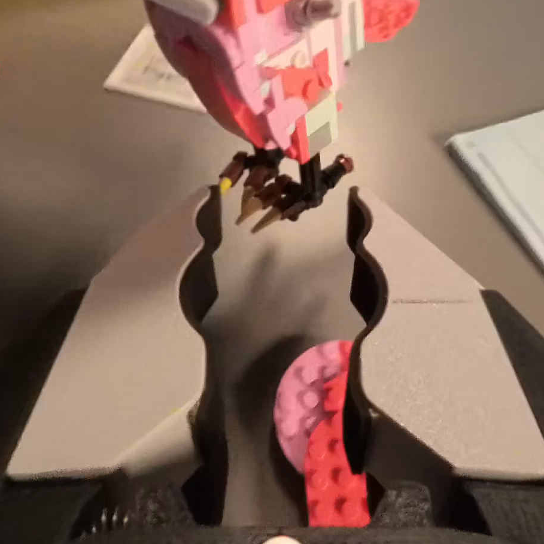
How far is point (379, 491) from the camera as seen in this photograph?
15.5cm

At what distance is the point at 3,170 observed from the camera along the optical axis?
0.216 meters

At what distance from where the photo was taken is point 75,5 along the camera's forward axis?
272 mm

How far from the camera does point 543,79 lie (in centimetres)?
25.5

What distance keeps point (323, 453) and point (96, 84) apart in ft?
0.676

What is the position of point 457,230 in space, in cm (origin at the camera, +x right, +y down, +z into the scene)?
(8.2, -1.9, 20.8)

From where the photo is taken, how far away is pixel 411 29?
0.893ft

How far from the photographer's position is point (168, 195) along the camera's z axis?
0.212 meters

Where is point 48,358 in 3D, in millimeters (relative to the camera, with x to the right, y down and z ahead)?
(-37, 14, 82)

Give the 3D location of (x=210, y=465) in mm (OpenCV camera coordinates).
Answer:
(-20, 62, 163)

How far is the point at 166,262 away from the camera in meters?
0.102

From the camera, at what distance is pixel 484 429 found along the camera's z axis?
6.9 cm

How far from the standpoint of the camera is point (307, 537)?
5.5 centimetres
